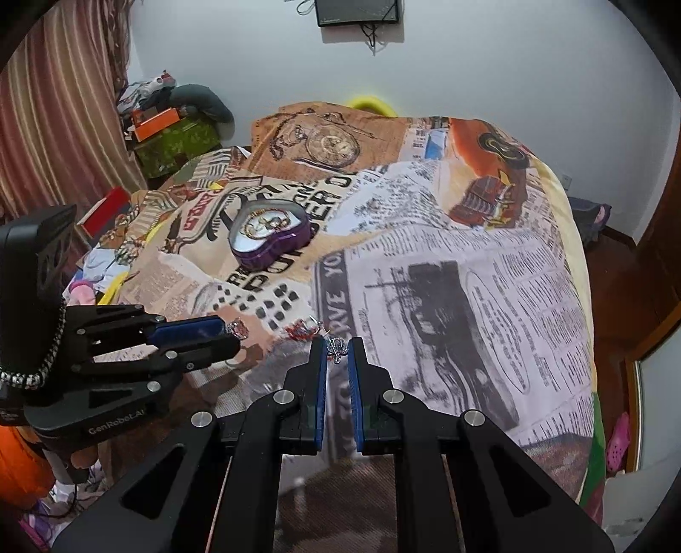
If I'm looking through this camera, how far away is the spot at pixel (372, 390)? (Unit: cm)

8.3cm

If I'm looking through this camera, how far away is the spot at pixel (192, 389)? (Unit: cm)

16.1cm

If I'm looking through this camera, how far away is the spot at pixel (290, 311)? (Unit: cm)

21.2cm

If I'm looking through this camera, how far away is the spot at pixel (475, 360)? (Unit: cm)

18.1cm

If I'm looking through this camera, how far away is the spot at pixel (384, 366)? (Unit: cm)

17.2cm

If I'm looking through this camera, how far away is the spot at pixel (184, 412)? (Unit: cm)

14.3cm

